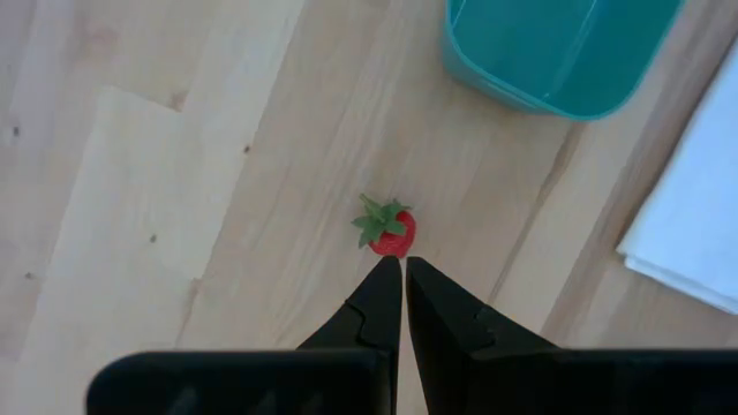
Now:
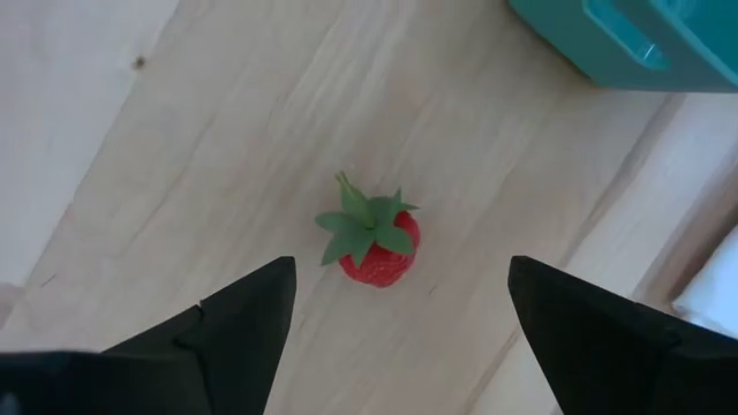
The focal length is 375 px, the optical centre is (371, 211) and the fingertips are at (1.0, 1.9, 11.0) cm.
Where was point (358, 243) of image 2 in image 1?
[376, 233]
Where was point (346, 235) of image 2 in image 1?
[370, 229]
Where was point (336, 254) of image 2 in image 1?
[365, 240]
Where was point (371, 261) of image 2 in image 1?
[384, 242]
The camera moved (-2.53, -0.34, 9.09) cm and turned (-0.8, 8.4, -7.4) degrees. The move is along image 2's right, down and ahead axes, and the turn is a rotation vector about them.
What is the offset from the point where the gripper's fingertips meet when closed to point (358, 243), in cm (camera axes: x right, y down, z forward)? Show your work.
In image 1: (376, 233)
Lens distortion: small
Without the rotation = (376, 233) rotated by (0.8, -8.4, 7.4) degrees = (318, 225)
Parallax in x = 318 - 358 = -40 px
Pixels from centre = 318 - 371 = -53 px
Depth = (focal length * move right - pixels from centre * move ahead) / parallax = (375 * (-2.53) - (-53) * 9.09) / (-40) = (-948.75 - (-481.77)) / (-40) = -466.98 / (-40) = 11.7 cm
Right of the camera = (x - centre x) * depth / focal length = (358 - 371) * 11.7 / 375 = -0.4 cm
Down from the camera = (y - centre y) * depth / focal length = (243 - 211) * 11.7 / 375 = 1.0 cm
Offset = (right, down, depth) - fingertips = (-0.4, 1.0, 11.7) - (1.0, 1.9, 11.0) = (-1.4, -0.9, 0.7) cm
If I closed now, would that point be between the fingertips? maybe
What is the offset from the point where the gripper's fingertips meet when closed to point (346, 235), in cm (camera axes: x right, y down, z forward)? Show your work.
In image 1: (370, 229)
Lens distortion: small
Without the rotation = (370, 229) rotated by (0.8, -8.4, 7.4) degrees = (313, 220)
Parallax in x = 313 - 346 = -33 px
Pixels from centre = 313 - 371 = -58 px
Depth = (focal length * move right - pixels from centre * move ahead) / parallax = (375 * (-2.53) - (-58) * 9.09) / (-33) = (-948.75 - (-527.22)) / (-33) = -421.53 / (-33) = 12.8 cm
Right of the camera = (x - centre x) * depth / focal length = (346 - 371) * 12.8 / 375 = -0.9 cm
Down from the camera = (y - centre y) * depth / focal length = (235 - 211) * 12.8 / 375 = 0.8 cm
Offset = (right, down, depth) - fingertips = (-0.9, 0.8, 12.8) - (1.0, 1.9, 11.0) = (-1.9, -1.1, 1.8) cm
If I closed now, would that point be between the fingertips? no
